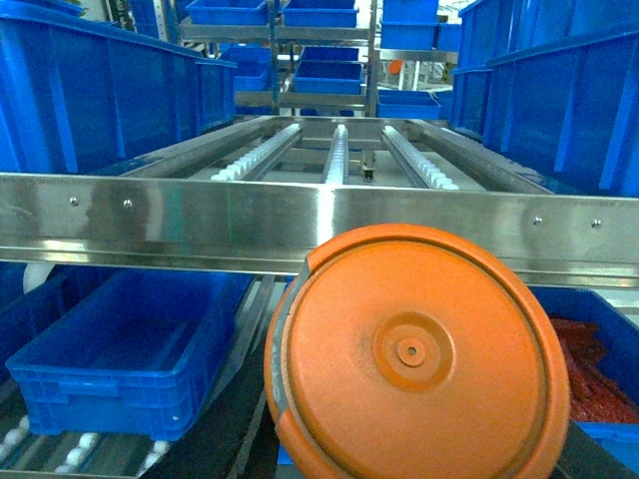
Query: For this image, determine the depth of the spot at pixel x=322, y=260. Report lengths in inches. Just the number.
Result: 2.7
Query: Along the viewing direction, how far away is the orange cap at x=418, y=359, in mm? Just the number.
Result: 65
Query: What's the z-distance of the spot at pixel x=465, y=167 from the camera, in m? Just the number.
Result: 0.675
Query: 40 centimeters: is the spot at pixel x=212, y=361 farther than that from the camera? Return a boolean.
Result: true
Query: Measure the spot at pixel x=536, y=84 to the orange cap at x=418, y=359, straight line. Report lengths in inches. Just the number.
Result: 25.9
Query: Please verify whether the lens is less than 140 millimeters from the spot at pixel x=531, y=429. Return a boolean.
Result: true
